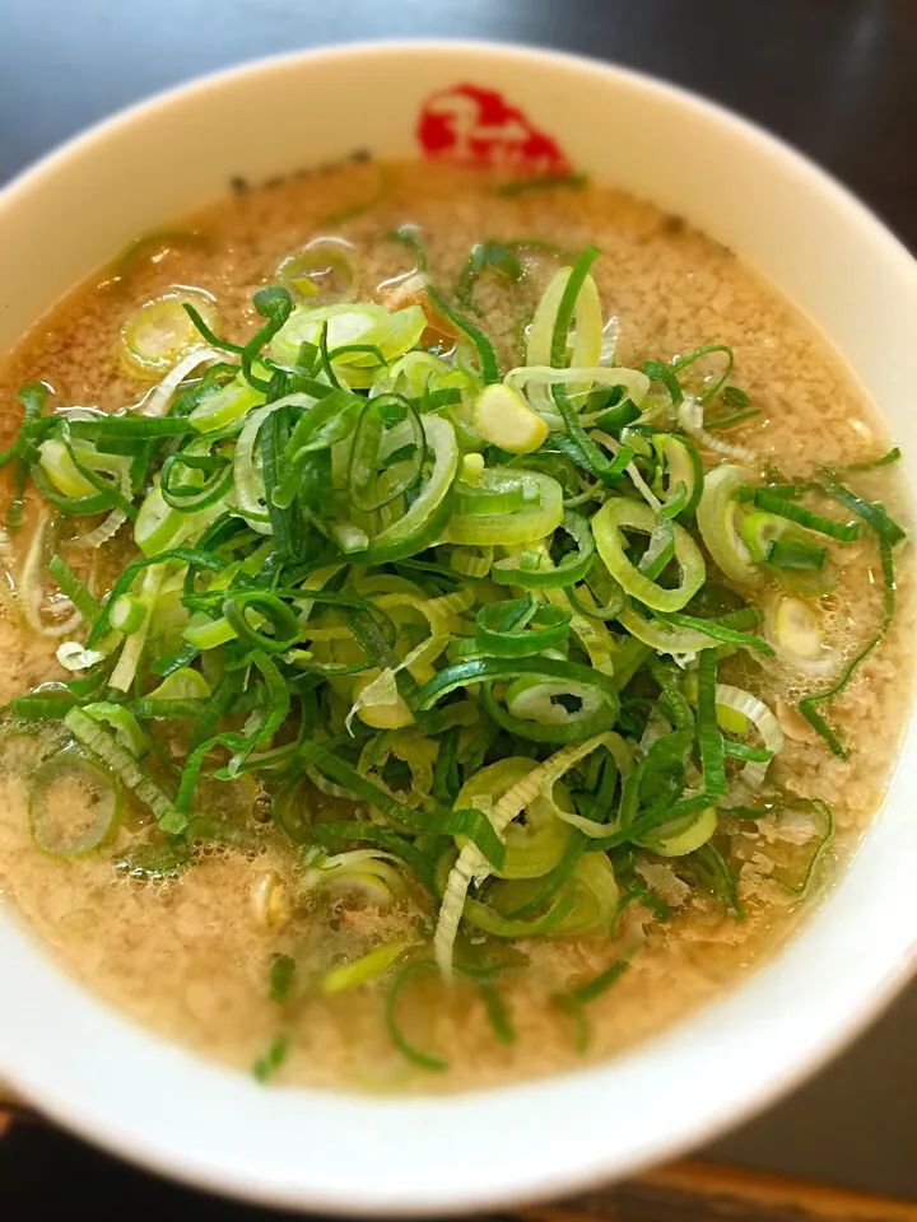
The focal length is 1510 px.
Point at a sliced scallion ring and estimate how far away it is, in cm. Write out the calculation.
Location: (71, 806)
Opposite edges: (68, 750), (77, 856)
Span in pixels = √((77 − 68)² + (856 − 750)²) = 106 px
True span ≈ 2.1 cm
Distance = focal length × true span ÷ span in pixels = 1510 × 2.1 ÷ 106 = 29.9 cm
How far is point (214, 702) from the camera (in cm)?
29.1
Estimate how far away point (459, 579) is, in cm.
29.2
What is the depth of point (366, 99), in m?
0.34
